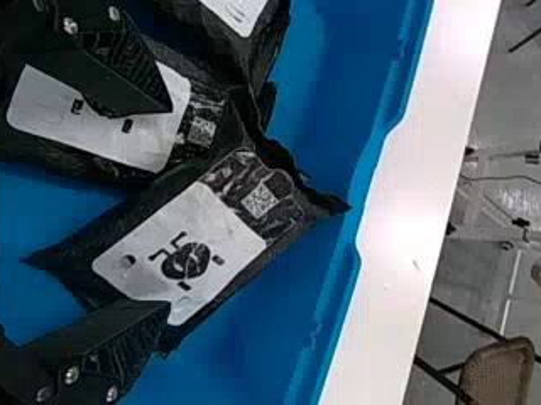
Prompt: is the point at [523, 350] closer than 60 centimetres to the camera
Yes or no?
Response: No

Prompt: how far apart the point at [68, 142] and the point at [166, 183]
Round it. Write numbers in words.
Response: Five centimetres

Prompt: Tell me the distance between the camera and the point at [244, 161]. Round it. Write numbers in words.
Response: Seventeen centimetres

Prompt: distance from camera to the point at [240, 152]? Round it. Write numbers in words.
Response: Seventeen centimetres

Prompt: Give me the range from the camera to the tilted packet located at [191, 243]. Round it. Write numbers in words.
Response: Eighteen centimetres

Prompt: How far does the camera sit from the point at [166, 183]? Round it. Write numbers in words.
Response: Seventeen centimetres

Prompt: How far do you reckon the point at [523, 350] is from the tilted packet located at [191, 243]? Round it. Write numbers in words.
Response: One hundred thirty-six centimetres

